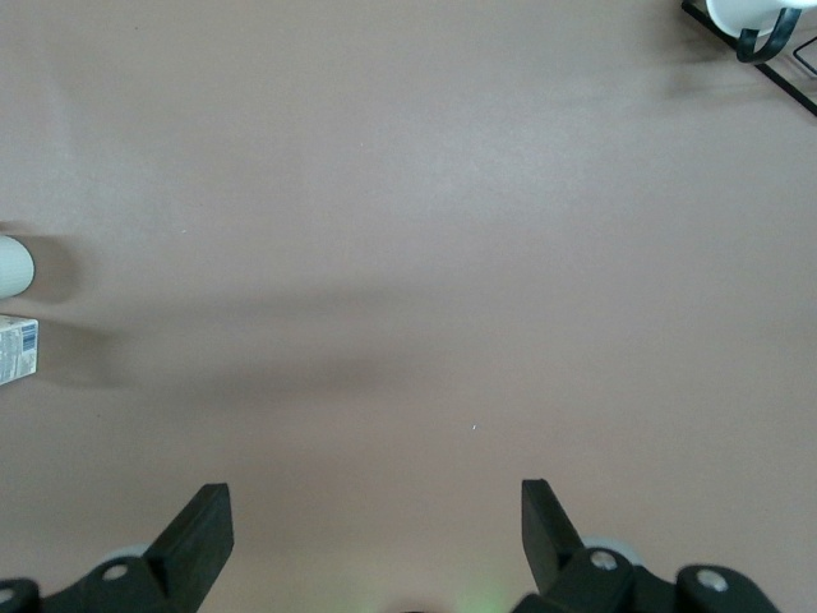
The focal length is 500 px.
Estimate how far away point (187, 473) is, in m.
0.665
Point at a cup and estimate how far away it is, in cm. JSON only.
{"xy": [15, 258], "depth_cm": 58.6}
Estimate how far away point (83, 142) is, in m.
0.584
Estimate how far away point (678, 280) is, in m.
0.604
